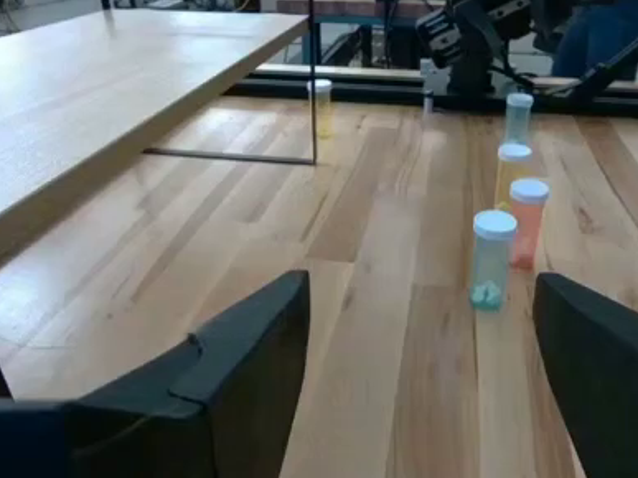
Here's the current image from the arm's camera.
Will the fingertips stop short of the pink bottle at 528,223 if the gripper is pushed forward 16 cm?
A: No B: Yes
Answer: B: Yes
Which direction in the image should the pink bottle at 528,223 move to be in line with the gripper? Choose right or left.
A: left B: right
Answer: A: left
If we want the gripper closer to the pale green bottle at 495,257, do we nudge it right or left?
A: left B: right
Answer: B: right
